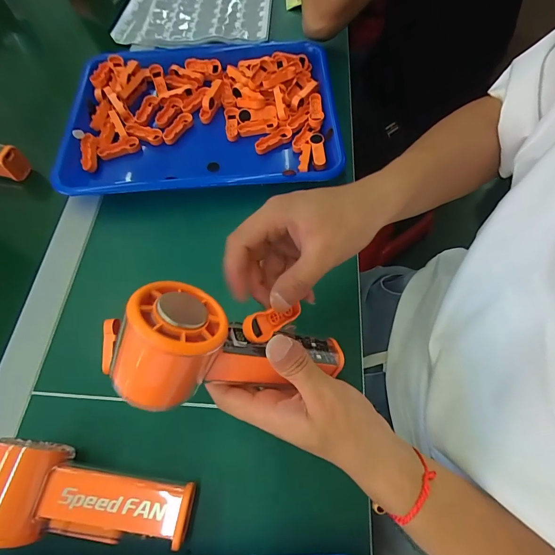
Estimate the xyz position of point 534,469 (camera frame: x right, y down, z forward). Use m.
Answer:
(0.150, 0.112, 0.196)

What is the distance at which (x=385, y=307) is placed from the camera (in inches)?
16.04

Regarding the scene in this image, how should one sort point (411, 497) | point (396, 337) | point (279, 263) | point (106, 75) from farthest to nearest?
point (106, 75) → point (396, 337) → point (279, 263) → point (411, 497)

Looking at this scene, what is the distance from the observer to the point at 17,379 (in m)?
0.345

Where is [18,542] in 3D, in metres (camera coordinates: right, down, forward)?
(-0.169, 0.172, 0.218)

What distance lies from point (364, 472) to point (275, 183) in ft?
0.938

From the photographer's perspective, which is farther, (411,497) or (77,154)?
(77,154)

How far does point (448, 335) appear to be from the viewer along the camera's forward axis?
0.282m

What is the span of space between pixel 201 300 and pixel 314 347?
95 millimetres

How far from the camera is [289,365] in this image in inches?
8.22

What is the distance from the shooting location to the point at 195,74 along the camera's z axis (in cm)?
45.4

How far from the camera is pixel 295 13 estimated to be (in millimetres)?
552

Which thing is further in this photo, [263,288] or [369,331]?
[369,331]

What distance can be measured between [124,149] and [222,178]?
14.3 cm

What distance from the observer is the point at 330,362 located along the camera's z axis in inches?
9.86

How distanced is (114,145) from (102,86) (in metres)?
0.099

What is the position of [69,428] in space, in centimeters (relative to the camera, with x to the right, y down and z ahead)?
(-17.8, 12.9, 28.6)

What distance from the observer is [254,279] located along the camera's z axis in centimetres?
23.7

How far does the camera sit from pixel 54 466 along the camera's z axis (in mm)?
243

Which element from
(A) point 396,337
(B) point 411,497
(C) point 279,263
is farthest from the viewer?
(A) point 396,337

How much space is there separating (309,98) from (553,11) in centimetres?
167.6

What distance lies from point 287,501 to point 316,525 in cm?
2.7

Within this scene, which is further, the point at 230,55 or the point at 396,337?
the point at 230,55
